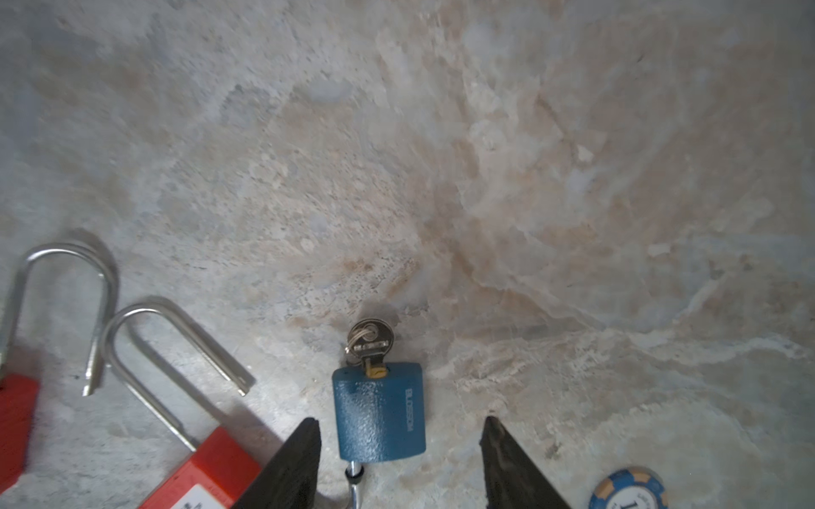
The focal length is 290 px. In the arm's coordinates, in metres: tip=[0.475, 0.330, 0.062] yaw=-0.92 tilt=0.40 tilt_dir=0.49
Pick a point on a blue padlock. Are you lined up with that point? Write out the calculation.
Blue padlock: at (379, 414)
Spot straight below the gripper: (386, 404)
Gap right in the picture ~ -0.002 m
Gap up in the picture ~ -0.005 m
Picture right, in the arm's axes = (cos(yaw), sin(yaw)) = (cos(-0.92), sin(-0.92)) = (0.606, -0.796)
Picture up, in the arm's axes = (-sin(yaw), cos(yaw)) = (0.796, 0.606)
Move = gap right * picture right + gap up * picture up = -0.002 * (0.606, -0.796) + (-0.005) * (0.796, 0.606) = (-0.005, -0.001) m
Goal = tip + move = (0.475, 0.330) + (-0.005, -0.001) = (0.470, 0.329) m
Length of the move = sqrt((-0.005)**2 + (-0.001)**2) = 0.005 m
Lined up (within 0.02 m)? 0.005 < 0.02, so yes
